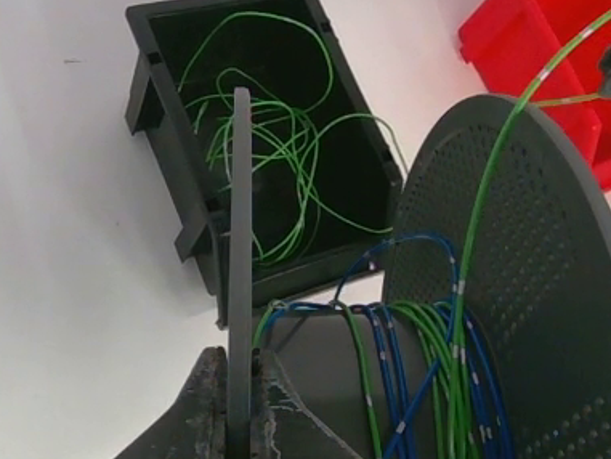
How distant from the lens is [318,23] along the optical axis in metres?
0.429

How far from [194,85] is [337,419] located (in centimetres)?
33.3

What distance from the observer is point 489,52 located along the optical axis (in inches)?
21.89

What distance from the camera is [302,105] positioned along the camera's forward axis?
45.6 centimetres

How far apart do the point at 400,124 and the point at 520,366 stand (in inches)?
15.27

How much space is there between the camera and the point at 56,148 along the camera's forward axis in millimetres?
422

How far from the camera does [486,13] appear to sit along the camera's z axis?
54.7cm

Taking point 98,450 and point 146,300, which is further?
point 146,300

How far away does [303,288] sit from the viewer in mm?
410

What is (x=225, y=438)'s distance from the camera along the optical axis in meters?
0.092

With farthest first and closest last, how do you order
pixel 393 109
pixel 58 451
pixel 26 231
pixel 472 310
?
pixel 393 109 > pixel 26 231 > pixel 58 451 > pixel 472 310

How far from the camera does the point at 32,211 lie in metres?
0.402

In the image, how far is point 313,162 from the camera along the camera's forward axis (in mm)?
413

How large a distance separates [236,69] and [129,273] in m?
0.156

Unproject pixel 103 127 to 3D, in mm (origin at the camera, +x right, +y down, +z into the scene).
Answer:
(-130, -65, 439)

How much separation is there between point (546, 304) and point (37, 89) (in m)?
0.375

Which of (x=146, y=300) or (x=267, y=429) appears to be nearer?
(x=267, y=429)

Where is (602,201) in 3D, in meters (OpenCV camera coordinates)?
(0.056, -0.005, 0.137)

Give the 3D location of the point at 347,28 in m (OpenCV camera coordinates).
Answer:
(0.030, -0.153, 0.543)

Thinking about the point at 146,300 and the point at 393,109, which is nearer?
the point at 146,300

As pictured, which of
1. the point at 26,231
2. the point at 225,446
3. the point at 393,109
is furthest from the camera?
the point at 393,109

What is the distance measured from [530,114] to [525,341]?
0.169 ft

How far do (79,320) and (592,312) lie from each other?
0.319 meters
